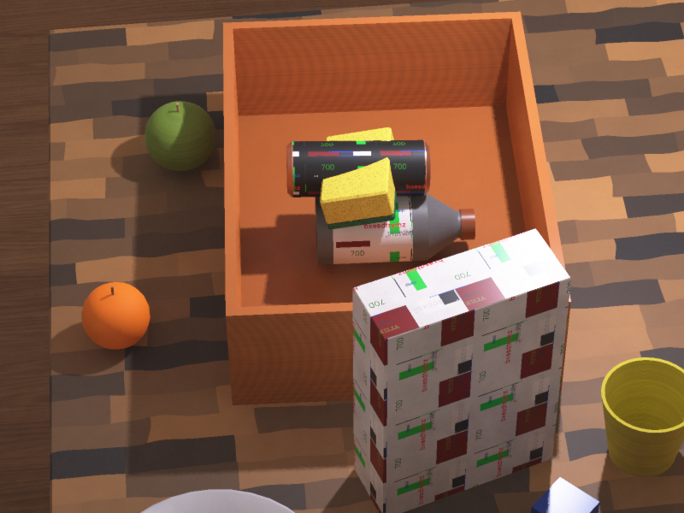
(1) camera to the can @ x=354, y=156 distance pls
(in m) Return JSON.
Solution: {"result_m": 1.87}
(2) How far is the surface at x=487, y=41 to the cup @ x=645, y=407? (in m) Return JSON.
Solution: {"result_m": 0.45}
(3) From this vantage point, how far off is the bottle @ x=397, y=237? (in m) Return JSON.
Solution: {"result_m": 1.89}
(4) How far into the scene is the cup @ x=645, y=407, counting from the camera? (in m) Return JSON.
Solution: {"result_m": 1.77}
